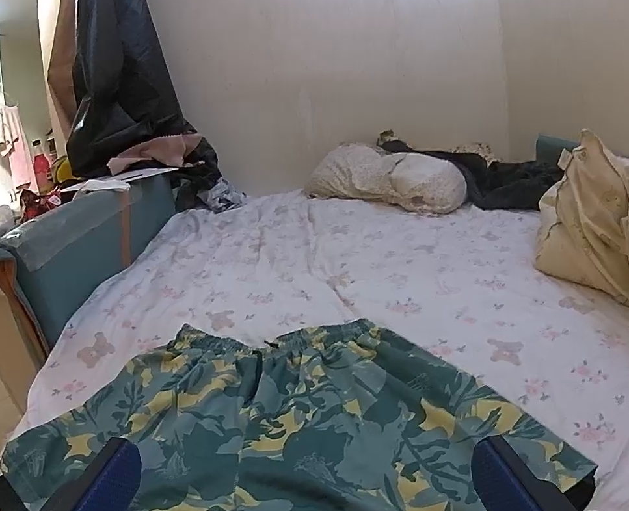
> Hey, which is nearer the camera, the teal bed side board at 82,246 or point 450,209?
The teal bed side board at 82,246
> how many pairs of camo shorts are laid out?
one pair
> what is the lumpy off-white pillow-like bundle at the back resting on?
on the bed
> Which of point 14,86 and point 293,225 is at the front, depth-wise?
Point 293,225
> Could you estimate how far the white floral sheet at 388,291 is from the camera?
~657 mm
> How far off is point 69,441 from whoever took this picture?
~361 mm
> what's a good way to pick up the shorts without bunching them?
grip both sides of the waistband and lift gently
